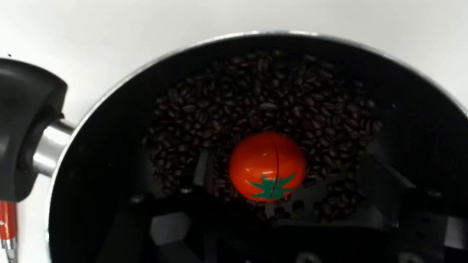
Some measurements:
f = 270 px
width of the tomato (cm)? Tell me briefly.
6.0 centimeters or so.
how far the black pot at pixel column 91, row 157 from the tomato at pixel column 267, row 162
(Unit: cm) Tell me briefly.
Around 12.1 centimeters.
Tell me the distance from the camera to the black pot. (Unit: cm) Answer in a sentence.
The black pot sits about 17.7 centimeters away.
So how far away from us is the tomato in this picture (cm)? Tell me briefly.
20.0 centimeters or so.
